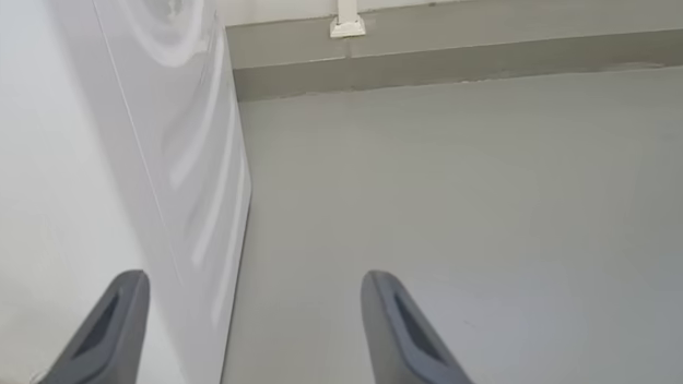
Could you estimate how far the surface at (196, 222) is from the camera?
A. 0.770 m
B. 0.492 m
B

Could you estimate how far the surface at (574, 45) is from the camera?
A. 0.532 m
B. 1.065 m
B

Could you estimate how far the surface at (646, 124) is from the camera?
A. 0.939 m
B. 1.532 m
A

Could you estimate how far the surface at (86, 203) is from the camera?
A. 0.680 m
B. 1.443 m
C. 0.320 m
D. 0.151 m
C

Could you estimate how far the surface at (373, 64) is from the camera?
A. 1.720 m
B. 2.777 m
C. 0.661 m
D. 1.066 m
D

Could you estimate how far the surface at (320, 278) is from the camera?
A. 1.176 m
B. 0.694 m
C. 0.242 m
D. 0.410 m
B

